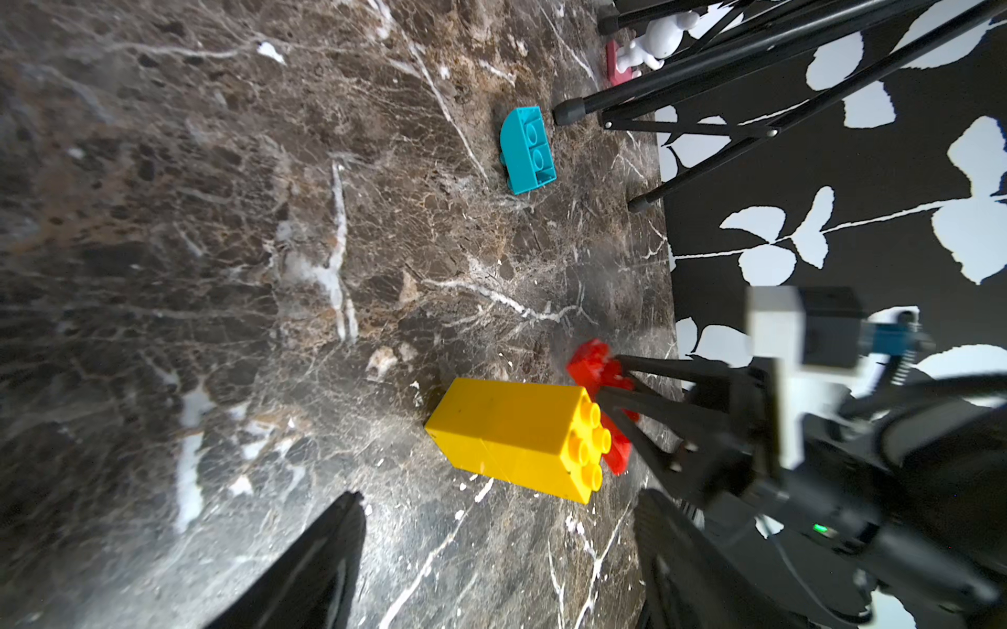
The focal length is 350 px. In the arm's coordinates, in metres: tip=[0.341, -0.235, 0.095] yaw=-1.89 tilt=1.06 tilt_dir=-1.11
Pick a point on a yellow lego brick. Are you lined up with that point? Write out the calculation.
Yellow lego brick: at (519, 433)
Where the gripper would land, going straight down: (341, 462)
Offset right in the picture ≈ 0.044 m
Offset up in the picture ≈ 0.010 m
Picture right, in the arm's axes = (cos(yaw), sin(yaw)) = (cos(-1.89), sin(-1.89)) = (-0.314, -0.949)
Picture up, in the arm's axes = (-sin(yaw), cos(yaw)) = (0.949, -0.314)
Move = offset right * picture right + offset up * picture up = 0.044 * (-0.314, -0.949) + 0.010 * (0.949, -0.314) = (-0.004, -0.045) m
New position = tip + move = (0.341, -0.235) + (-0.004, -0.045) = (0.337, -0.280) m
Distance to move = sqrt((-0.004)^2 + (-0.045)^2) = 0.045 m
Lined up (within 0.02 m)? 0.045 >= 0.02, so no
